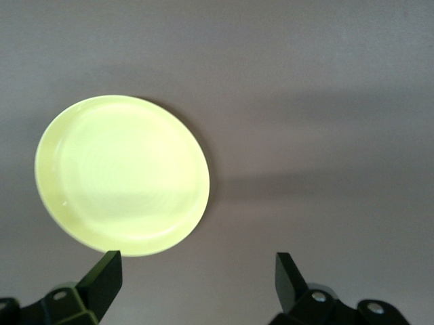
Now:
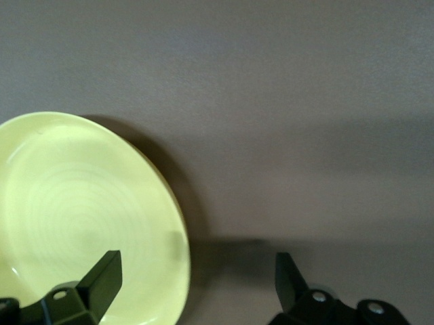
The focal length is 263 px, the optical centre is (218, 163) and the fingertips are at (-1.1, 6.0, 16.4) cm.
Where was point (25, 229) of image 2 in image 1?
[77, 176]
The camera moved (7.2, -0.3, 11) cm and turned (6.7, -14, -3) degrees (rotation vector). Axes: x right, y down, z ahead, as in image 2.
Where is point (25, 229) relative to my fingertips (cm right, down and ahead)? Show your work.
In image 1: (77, 176)
Lens distortion: small
With the camera's turn undone = (77, 176) rotated by (-6.7, 14, 3) degrees = (149, 199)
Parallax in x = 149 − 25 = 124 px
Pixels from centre = 149 − 218 = -69 px
Depth = (focal length × move right − pixels from centre × move ahead) / parallax = (263 × 7.2 − (-69) × 11) / 124 = (1893.6 − (-759)) / 124 = 2652.6 / 124 = 21.4 cm
Right of the camera ≈ -15.9 cm
Down from the camera ≈ 5.5 cm
Offset = (right, down, depth) − fingertips = (-15.9, 5.5, 21.4) − (-1.1, 6.0, 16.4) = (-14.8, -0.5, 5.0) cm
If I closed now, would that point be between the fingertips? no
